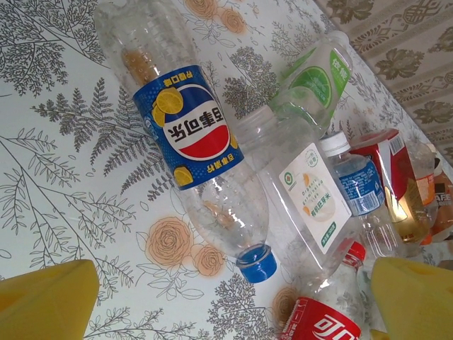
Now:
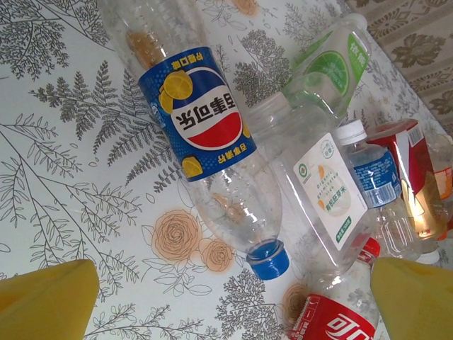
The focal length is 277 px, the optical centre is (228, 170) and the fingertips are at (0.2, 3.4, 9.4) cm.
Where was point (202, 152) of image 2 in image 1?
[192, 162]
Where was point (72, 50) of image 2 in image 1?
[71, 68]
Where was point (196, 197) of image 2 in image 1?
[188, 205]
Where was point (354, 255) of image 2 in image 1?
[339, 258]
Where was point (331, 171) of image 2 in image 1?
[316, 179]
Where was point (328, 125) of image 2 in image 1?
[313, 136]
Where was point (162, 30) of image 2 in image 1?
[155, 50]
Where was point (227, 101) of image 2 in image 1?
[215, 115]
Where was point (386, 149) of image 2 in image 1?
[369, 158]
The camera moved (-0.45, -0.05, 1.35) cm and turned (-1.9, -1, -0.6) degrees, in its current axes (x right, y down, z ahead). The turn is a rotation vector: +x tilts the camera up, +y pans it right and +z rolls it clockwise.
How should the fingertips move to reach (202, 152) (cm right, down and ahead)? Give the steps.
Match in image 1: (192, 162)
Lens distortion: small
Without the rotation = (192, 162) rotated by (1.9, 1, 0.6) degrees = (197, 152)
Parallax in x = 197 - 202 = -5 px, too small to triangulate
Depth ≈ 17.8 cm
Right of the camera = (x - centre x) × depth / focal length = (202 - 228) × 17.8 / 277 = -1.7 cm
Down from the camera = (y - centre y) × depth / focal length = (152 - 170) × 17.8 / 277 = -1.2 cm
From the fingertips = (right, down, depth) - fingertips = (-1.7, -1.2, 17.8) - (0.2, 3.4, 9.4) = (-1.9, -4.6, 8.4) cm
Between the fingers? no
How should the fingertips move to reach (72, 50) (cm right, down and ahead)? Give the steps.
Match in image 1: (71, 68)
Lens distortion: small
Without the rotation = (71, 68) rotated by (1.9, 1, 0.6) degrees = (76, 57)
Parallax in y = 57 - 50 = 7 px, too small to triangulate
Depth ≈ 19.0 cm
Right of the camera ≈ -10.9 cm
Down from the camera ≈ -8.3 cm
From the fingertips = (right, down, depth) - fingertips = (-10.9, -8.3, 19.0) - (0.2, 3.4, 9.4) = (-11.1, -11.7, 9.6) cm
Between the fingers? no
